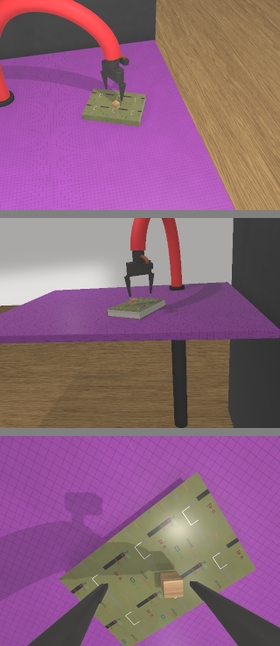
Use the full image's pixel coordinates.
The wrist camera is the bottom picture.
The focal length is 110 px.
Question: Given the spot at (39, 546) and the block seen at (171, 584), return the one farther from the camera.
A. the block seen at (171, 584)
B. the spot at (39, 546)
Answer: B

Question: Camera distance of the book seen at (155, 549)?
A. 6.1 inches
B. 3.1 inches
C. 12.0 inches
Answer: A

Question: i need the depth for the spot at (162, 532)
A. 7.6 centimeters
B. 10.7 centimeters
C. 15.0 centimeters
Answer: C

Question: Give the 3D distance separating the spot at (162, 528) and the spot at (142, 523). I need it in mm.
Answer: 27 millimeters.

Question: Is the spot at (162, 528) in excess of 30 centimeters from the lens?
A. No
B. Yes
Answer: A

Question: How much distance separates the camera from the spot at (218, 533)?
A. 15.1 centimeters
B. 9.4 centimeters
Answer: A

